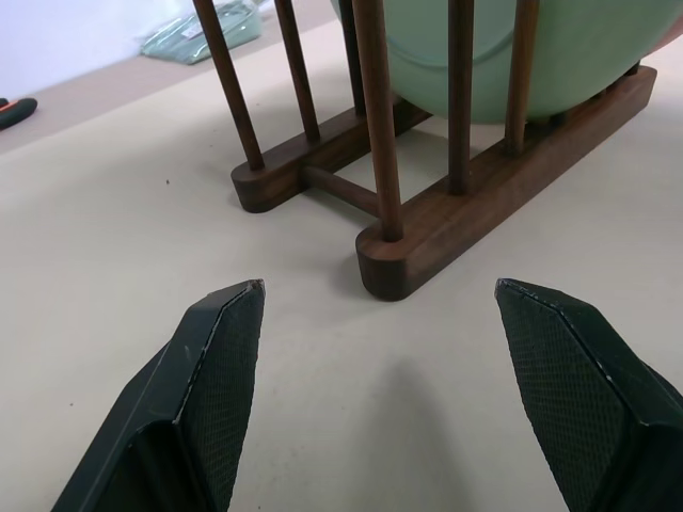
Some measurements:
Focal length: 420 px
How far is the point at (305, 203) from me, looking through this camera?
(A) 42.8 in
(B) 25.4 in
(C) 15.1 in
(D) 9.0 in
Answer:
(D) 9.0 in
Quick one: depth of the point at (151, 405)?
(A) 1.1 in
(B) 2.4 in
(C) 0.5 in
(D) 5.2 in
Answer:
(B) 2.4 in
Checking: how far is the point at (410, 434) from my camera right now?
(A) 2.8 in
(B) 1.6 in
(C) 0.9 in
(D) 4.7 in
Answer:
(D) 4.7 in
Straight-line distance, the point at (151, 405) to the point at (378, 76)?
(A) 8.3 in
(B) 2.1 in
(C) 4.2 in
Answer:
(C) 4.2 in
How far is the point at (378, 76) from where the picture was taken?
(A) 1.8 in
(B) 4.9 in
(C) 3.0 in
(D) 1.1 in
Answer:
(B) 4.9 in
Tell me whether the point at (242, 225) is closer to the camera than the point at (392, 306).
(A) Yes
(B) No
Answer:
(B) No
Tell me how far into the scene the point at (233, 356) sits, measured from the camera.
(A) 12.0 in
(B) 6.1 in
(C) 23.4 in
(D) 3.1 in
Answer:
(D) 3.1 in
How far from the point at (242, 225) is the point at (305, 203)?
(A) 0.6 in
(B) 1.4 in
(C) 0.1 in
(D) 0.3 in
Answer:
(B) 1.4 in
